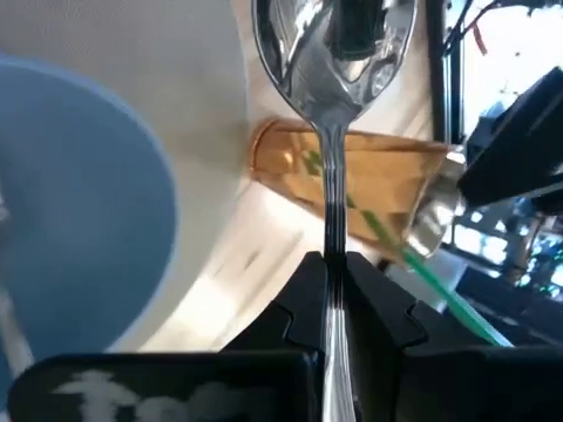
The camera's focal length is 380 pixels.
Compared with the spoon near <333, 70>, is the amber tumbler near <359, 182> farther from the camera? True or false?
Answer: True
